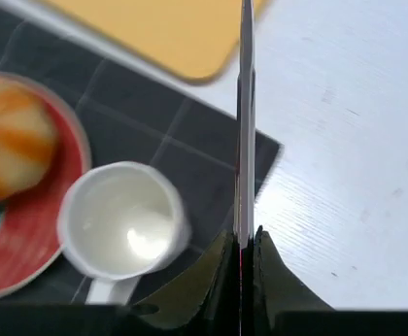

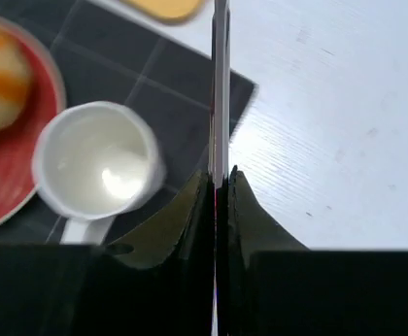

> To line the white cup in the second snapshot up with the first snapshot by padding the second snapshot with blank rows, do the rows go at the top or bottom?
top
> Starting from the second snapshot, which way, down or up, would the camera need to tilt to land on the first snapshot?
up
